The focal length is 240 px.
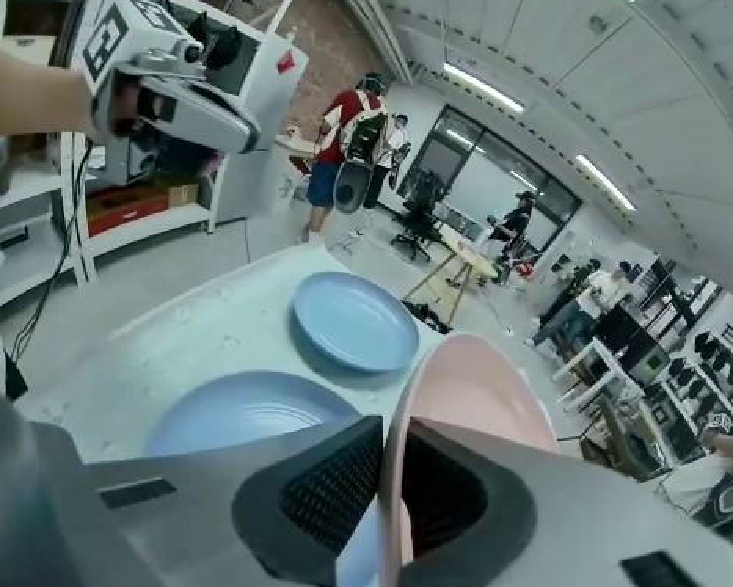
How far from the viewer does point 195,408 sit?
8.16 inches

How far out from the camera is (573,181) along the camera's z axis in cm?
357.6

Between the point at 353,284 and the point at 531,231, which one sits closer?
the point at 353,284

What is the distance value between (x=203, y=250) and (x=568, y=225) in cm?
598.5

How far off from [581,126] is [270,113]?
3410 millimetres

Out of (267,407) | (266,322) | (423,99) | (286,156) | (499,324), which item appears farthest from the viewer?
(423,99)

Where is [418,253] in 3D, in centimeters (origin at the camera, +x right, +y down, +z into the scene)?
(80.9, -63.6, 367.4)

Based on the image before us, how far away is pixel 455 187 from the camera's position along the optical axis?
15.448ft

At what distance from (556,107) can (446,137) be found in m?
2.67

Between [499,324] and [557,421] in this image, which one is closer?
[557,421]

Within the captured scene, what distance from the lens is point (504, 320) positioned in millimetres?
3100

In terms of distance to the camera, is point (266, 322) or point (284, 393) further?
point (266, 322)

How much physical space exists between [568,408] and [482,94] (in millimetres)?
5109

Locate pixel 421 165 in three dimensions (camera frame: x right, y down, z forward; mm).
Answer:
(1138, -2766, 4721)

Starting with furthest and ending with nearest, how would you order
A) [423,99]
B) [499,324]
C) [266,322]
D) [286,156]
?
[423,99]
[499,324]
[286,156]
[266,322]

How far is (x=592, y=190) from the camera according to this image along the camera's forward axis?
3.45m

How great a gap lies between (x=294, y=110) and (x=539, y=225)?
501.1 cm

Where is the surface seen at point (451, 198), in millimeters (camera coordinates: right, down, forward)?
(1811, -2086, 4814)

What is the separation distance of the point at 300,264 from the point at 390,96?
5.48 m

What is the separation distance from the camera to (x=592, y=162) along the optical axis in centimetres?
217.9

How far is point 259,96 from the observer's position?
1.41 meters

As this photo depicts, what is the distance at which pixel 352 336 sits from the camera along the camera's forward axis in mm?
426

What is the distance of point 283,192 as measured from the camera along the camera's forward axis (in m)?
2.55
